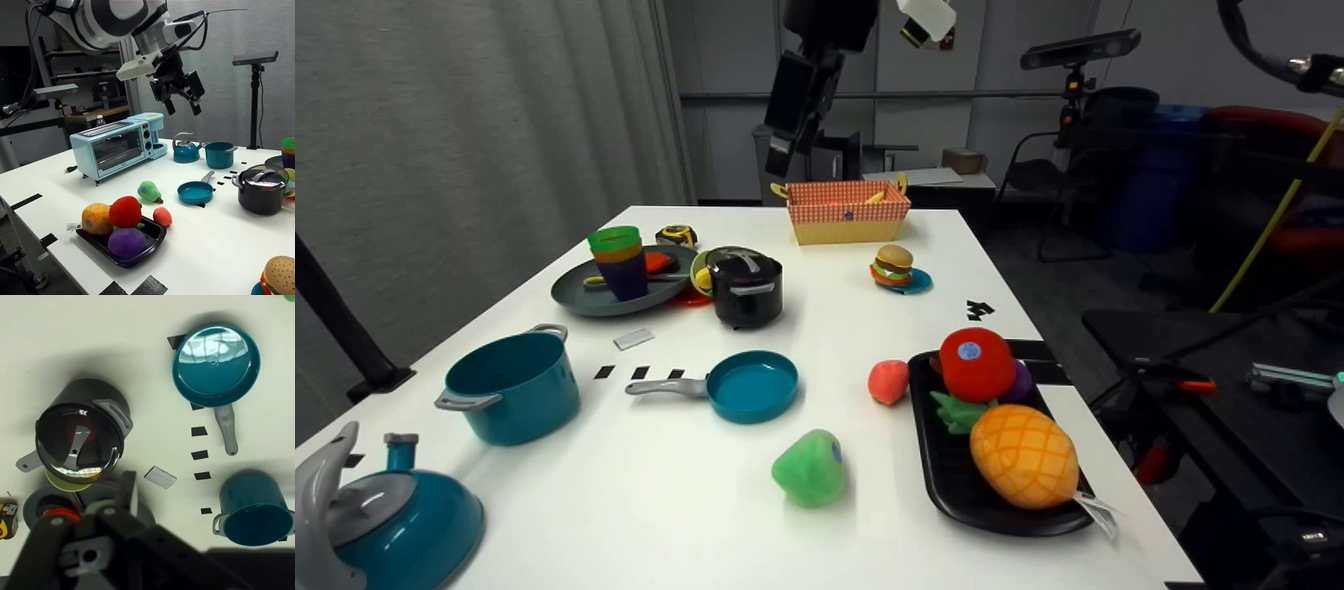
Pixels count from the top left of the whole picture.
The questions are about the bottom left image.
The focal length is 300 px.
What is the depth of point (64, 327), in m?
0.39
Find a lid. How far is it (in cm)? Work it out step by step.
Position in the image: (91, 452)
Opposite edges: (38, 419), (114, 466)
Apparent span = sqrt((114 - 38)^2 + (466 - 419)^2) = 89 px
Real span ≈ 11.5 cm
Distance from the camera = focal length * real span / apparent span = 300 * 11.5 / 89 = 38.8 cm
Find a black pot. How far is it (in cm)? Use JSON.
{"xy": [91, 391], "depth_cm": 39.0}
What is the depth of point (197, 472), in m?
0.55
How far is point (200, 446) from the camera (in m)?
0.51
